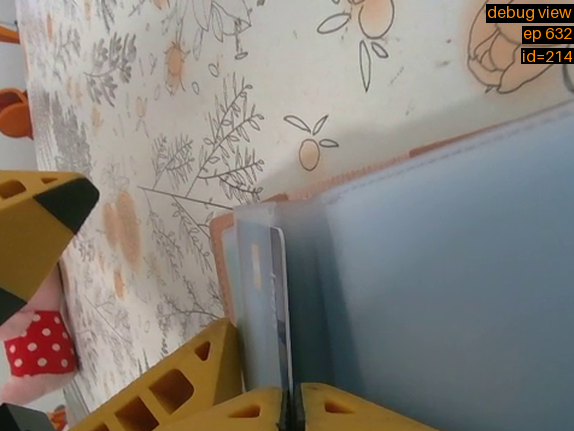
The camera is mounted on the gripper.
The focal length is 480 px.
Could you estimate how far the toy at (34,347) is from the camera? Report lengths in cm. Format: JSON {"answer_cm": 48.9}
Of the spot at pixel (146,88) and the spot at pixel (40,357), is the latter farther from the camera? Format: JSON {"answer": true}
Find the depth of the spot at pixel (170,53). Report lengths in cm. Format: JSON {"answer_cm": 18.7}
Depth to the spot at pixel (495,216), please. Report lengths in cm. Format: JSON {"answer_cm": 7.2}
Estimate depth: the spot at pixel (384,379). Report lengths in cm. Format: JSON {"answer_cm": 9.4}
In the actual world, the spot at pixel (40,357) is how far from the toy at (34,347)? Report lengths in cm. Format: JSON {"answer_cm": 1.3}
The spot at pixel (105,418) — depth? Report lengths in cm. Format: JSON {"answer_cm": 12.4}
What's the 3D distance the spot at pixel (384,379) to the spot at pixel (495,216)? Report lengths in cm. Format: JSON {"answer_cm": 4.2}
